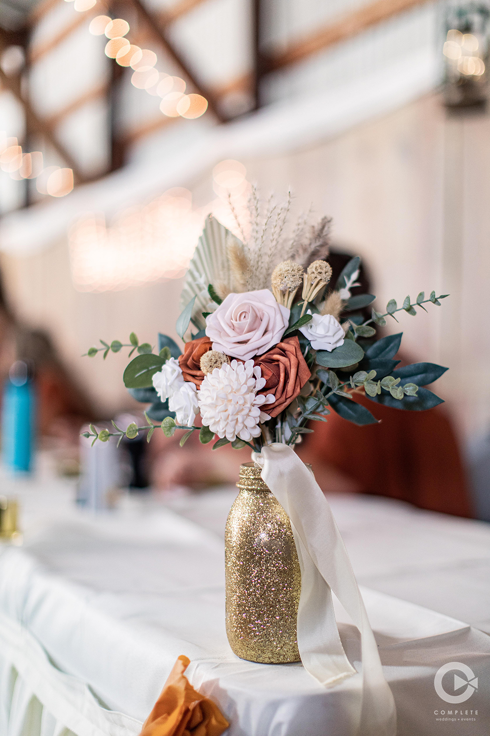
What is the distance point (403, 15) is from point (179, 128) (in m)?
1.76

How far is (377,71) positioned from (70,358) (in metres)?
3.42

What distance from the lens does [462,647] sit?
0.60 metres

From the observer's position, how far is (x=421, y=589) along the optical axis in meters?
0.76

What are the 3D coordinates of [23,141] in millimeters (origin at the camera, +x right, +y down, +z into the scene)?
(-2070, -2116, 5555)

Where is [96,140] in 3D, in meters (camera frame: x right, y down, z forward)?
(-1.16, -1.78, 4.68)

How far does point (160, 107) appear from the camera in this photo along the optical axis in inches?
155

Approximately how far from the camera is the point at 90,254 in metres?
4.42

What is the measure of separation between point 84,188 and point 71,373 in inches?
59.8

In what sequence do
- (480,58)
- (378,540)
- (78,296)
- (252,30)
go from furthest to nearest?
1. (78,296)
2. (252,30)
3. (480,58)
4. (378,540)

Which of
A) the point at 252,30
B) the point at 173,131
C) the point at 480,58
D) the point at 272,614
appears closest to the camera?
the point at 272,614

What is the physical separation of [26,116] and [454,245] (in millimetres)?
4073

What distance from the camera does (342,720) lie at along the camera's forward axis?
0.49 metres

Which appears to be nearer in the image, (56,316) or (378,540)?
(378,540)

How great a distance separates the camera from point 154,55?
325 centimetres

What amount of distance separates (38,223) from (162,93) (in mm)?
2298

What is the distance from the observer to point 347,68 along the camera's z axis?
2.79 meters

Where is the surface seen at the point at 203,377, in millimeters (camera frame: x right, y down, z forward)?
(-39, 9, 561)

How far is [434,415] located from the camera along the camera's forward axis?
172 centimetres

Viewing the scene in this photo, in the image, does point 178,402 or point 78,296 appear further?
point 78,296

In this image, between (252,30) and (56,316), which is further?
(56,316)

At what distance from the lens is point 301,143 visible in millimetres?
3002

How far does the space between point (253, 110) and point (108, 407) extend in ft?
7.90
